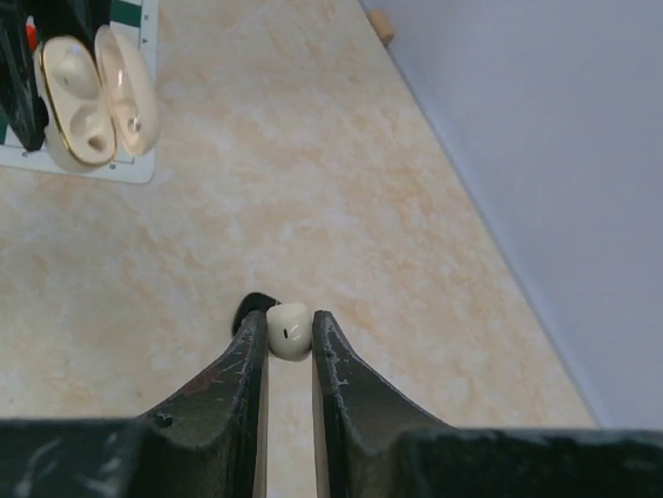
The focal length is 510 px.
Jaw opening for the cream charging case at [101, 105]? 4.1 centimetres
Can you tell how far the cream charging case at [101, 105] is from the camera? 20.8 centimetres
